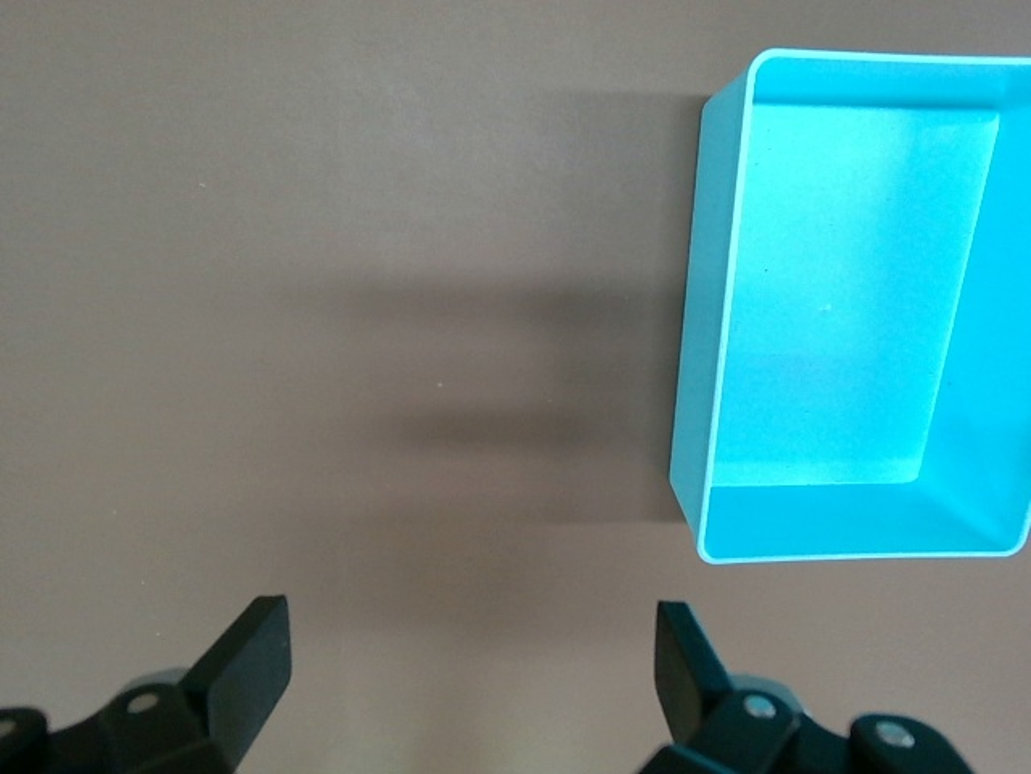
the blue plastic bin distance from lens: 50.3 cm
